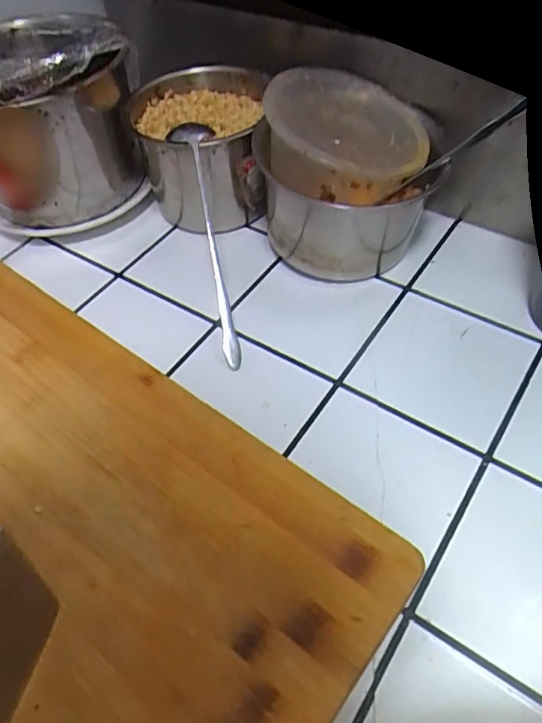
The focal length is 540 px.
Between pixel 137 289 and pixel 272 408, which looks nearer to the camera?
pixel 272 408

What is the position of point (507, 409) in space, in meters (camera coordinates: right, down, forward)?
(0.144, 0.029, 0.331)

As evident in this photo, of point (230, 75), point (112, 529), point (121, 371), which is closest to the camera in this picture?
point (112, 529)

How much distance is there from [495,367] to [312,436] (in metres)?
0.128

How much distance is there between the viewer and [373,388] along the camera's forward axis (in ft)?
1.154

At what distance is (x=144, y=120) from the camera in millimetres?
429

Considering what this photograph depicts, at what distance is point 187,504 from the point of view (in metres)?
0.288

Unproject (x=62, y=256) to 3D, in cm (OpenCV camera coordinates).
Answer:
(-17.5, -8.8, 45.6)

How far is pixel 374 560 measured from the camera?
0.865 ft

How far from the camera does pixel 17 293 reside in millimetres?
393

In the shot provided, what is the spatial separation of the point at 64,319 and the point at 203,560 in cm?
19.7

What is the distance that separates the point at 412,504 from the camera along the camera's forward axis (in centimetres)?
29.9

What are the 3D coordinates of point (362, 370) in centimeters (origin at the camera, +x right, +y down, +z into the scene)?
(6.1, 0.6, 36.0)

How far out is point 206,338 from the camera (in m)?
0.385

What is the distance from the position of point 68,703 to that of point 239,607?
0.082m

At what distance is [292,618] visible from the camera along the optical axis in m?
0.249

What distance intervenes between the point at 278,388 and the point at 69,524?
0.481 feet

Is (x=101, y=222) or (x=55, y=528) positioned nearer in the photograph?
(x=55, y=528)

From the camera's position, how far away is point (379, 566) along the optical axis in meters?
0.261

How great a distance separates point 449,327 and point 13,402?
0.951 ft

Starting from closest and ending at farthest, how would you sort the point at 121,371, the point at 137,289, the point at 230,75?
the point at 121,371, the point at 137,289, the point at 230,75

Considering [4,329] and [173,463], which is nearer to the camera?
[173,463]

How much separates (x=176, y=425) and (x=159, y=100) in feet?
0.954
